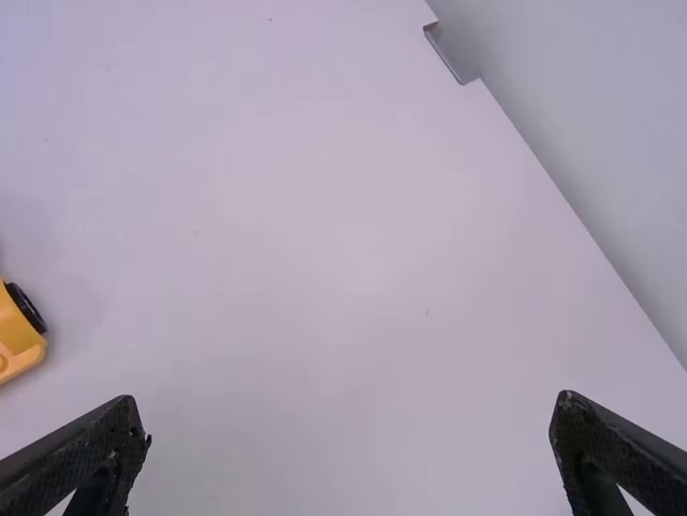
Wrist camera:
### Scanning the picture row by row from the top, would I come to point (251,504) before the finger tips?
no

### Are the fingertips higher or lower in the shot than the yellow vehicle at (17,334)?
lower

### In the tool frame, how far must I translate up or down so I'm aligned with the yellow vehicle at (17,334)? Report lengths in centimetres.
down: 3.0

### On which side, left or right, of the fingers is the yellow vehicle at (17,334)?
left

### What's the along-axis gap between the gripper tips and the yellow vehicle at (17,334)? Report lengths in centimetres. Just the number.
7.2

